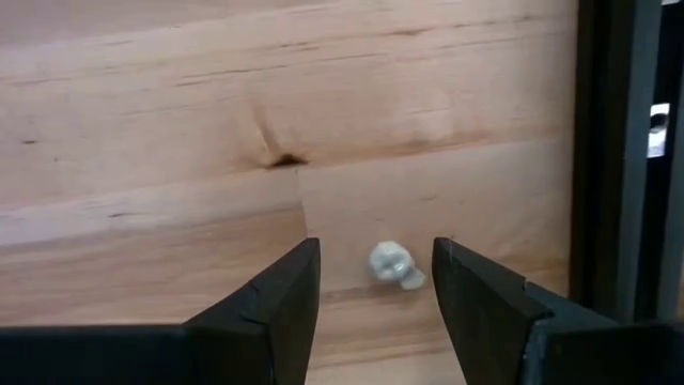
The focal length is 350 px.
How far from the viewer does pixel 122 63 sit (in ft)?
0.328

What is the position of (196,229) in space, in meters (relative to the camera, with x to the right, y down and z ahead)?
(-0.050, 0.012, 0.113)

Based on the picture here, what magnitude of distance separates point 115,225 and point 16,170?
34 millimetres

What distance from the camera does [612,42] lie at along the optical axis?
0.306 feet

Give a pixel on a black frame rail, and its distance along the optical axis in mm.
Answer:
(609, 160), 100 mm

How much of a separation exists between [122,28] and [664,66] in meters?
0.148

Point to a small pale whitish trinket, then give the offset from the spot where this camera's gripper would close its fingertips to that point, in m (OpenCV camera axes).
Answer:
[394, 265], offset (0.005, 0.006, 0.008)

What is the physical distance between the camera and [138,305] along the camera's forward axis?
4.73 inches

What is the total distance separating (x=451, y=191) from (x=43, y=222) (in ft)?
0.438

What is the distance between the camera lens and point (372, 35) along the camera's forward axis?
9.8 centimetres

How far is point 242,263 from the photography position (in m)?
0.116

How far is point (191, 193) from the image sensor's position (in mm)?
110

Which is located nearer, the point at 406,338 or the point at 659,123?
the point at 659,123

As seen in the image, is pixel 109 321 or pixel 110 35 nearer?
pixel 110 35

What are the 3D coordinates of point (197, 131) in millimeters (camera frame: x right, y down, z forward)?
(-46, -19, 105)

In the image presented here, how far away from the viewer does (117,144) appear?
10.6 cm

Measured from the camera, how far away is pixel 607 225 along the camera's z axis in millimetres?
104

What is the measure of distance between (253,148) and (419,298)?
75mm
